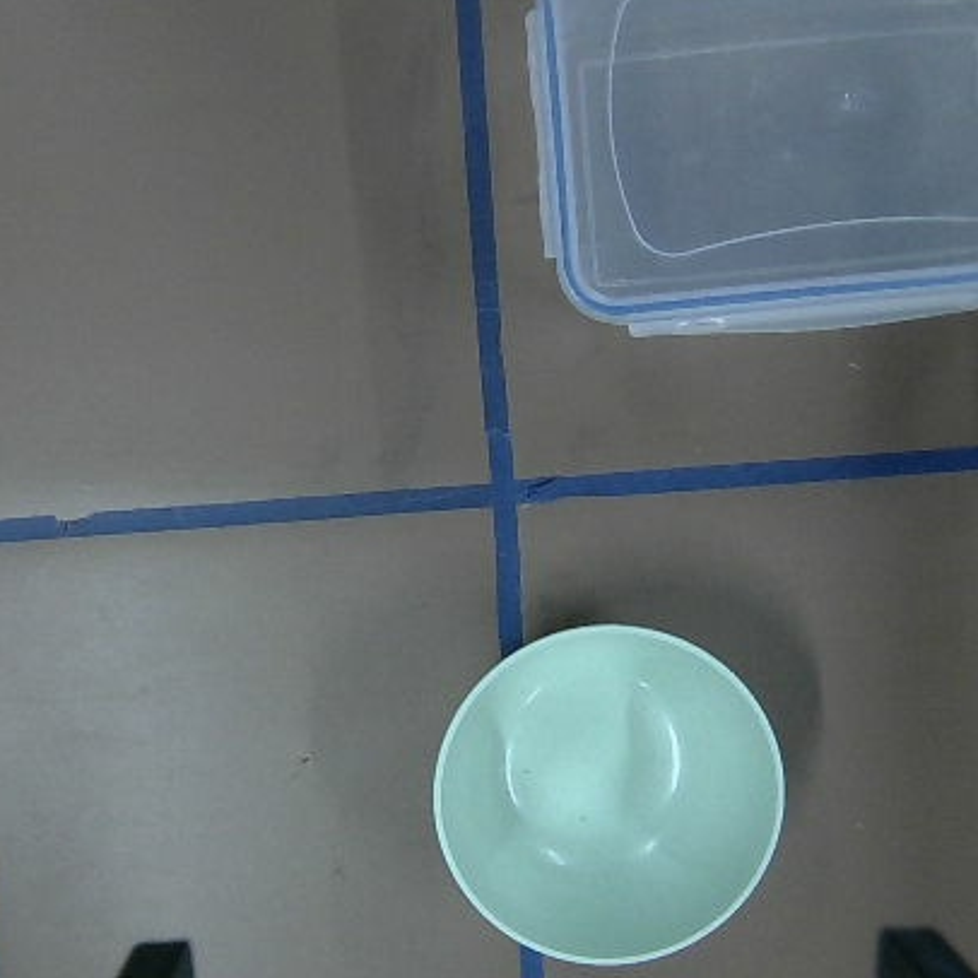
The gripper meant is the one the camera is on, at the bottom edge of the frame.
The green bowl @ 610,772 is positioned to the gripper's right.
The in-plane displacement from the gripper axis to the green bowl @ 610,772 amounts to 2.3 in to the right and 2.5 in down.
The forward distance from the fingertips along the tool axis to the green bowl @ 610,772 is 12.4 in.
